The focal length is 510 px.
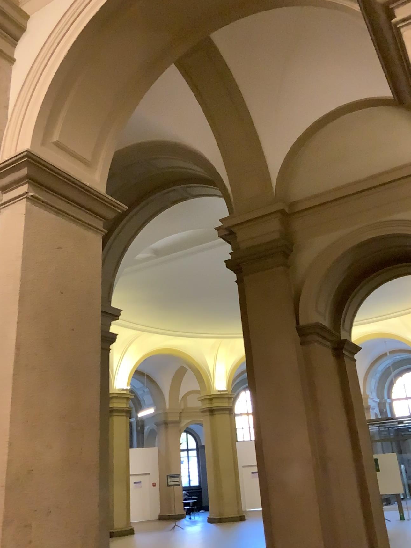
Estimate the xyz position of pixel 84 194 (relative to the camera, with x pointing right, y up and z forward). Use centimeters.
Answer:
(-66, 44, 277)

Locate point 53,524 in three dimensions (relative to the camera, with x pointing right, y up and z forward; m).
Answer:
(-0.63, -1.03, 2.13)

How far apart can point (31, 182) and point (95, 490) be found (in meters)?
1.48

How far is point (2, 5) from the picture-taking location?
112 inches

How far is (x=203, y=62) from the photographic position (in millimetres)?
2926

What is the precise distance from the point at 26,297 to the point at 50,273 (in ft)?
0.72

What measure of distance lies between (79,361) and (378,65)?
74.9 inches

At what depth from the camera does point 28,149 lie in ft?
8.32

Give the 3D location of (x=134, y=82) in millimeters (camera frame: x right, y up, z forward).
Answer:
(-418, 1126, 2952)

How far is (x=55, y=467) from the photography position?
2.20m

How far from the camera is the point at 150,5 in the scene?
2.64 meters

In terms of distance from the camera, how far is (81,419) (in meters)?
2.40

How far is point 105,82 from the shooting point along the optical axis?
9.28ft

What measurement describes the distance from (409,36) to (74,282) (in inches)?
72.1

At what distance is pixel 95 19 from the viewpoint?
2574 mm

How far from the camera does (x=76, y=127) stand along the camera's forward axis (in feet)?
9.13

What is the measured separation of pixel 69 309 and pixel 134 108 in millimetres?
1318
